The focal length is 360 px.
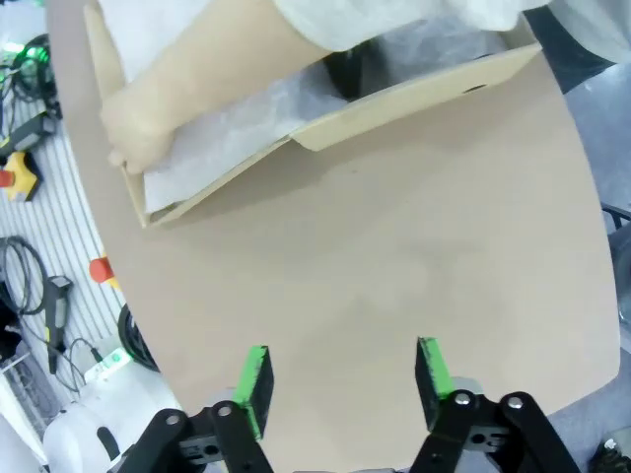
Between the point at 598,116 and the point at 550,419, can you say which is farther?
the point at 550,419

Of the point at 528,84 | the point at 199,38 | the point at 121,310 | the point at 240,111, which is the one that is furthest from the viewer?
the point at 121,310

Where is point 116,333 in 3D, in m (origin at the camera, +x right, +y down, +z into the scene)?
(-0.372, 0.168, 0.588)

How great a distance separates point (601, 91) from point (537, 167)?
4.077ft

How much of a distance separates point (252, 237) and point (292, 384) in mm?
183

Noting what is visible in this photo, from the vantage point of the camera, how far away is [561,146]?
31.5 cm

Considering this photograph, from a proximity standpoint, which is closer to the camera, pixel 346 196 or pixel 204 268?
pixel 346 196

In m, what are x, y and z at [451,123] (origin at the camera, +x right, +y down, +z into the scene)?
(0.139, -0.123, 0.334)

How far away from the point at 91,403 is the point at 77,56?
0.524 meters

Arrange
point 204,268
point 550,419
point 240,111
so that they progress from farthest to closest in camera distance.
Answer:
point 550,419
point 204,268
point 240,111

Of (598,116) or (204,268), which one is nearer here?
(204,268)

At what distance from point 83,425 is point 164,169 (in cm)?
38.2

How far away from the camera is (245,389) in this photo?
0.114 meters

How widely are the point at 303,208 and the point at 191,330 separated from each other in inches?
8.26

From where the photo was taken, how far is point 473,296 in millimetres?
358

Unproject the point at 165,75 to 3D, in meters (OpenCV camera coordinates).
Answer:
(-0.109, -0.124, 0.226)

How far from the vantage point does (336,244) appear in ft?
1.228

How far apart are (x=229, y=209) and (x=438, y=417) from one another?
1.104ft

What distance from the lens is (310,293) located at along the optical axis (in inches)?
15.28

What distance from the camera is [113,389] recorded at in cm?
48.5

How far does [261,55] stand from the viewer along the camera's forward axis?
0.201 metres

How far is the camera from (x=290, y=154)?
36.7cm

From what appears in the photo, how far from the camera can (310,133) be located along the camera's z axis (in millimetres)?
257
